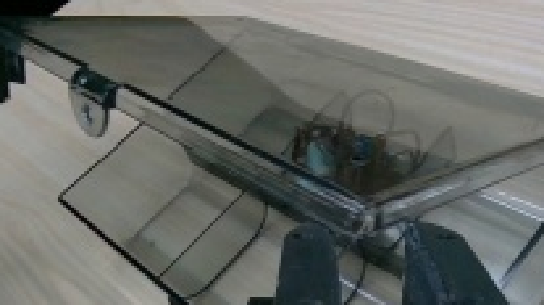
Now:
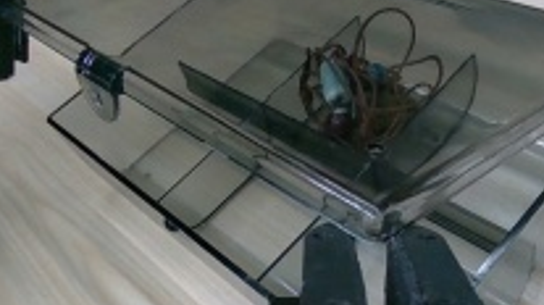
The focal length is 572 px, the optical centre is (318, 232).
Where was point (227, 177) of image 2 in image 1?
[230, 242]
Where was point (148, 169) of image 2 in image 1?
[153, 237]
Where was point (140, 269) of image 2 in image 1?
out of view
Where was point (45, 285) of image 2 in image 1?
out of view
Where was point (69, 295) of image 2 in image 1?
out of view
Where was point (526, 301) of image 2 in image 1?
out of view
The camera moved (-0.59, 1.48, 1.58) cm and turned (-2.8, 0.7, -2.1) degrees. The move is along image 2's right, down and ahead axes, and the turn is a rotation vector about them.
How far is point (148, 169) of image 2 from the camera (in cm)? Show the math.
Match in image 1: (153, 237)
Lens distortion: small
With the camera's turn undone = (153, 237) rotated by (2.8, -0.7, 2.1) degrees = (146, 203)
Disparity in y = 203 - 169 = 34 px
Pixels from centre = 203 - 232 = -29 px
Depth = (focal length · move down - pixels from centre · move ahead) / disparity = (572 · 1.48 - (-29) · 1.58) / 34 = (846.56 - (-45.82)) / 34 = 892.38 / 34 = 26.2 cm
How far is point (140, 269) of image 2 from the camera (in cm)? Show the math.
Match in image 1: out of view, so can't triangulate
Estimated depth ≈ 23.3 cm
